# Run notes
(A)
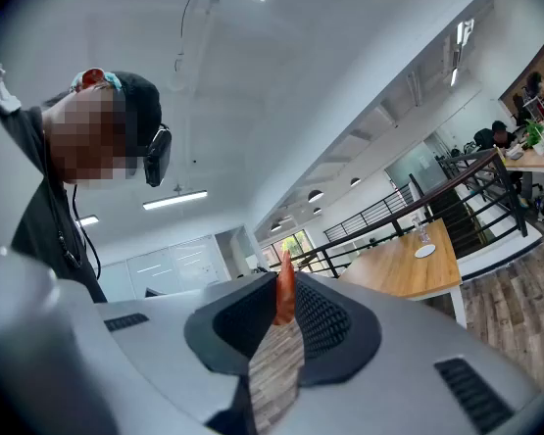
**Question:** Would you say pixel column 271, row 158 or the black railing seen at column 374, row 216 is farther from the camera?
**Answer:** The black railing seen at column 374, row 216

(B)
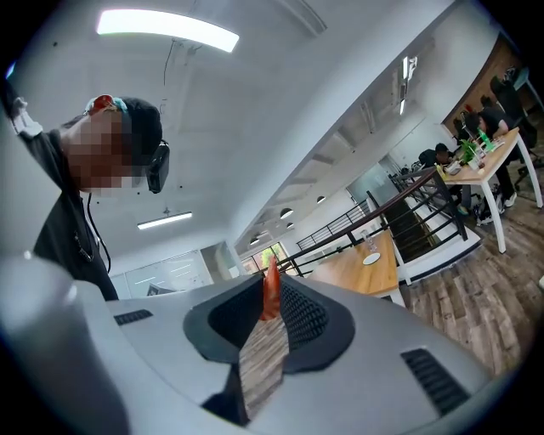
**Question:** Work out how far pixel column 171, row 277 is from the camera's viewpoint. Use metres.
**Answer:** 2.63 m

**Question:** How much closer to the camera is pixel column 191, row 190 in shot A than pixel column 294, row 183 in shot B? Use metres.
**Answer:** 2.21 m

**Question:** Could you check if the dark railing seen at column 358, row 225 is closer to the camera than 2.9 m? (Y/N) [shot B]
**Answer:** Y

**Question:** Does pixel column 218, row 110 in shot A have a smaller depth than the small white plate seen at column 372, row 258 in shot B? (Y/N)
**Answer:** N

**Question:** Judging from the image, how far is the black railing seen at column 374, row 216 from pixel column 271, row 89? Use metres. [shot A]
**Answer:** 7.16 m

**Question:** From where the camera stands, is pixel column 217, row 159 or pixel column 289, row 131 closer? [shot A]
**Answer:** Pixel column 289, row 131

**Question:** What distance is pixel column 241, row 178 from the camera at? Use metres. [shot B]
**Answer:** 3.07 m

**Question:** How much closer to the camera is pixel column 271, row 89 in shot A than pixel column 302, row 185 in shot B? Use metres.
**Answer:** 4.19 m

